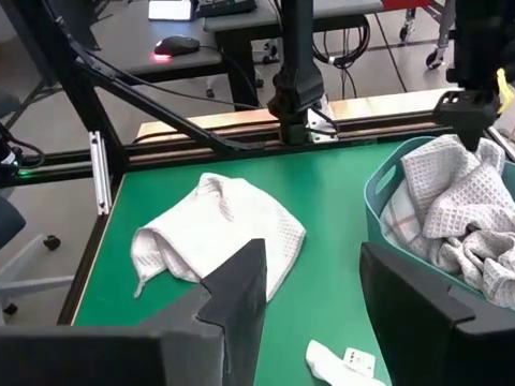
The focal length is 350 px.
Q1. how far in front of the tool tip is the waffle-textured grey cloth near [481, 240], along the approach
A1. 26.1cm

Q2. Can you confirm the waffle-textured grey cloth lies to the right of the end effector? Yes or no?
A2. yes

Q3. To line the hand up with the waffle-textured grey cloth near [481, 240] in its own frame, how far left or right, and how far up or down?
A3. 22.1cm to the right; 13.5cm down

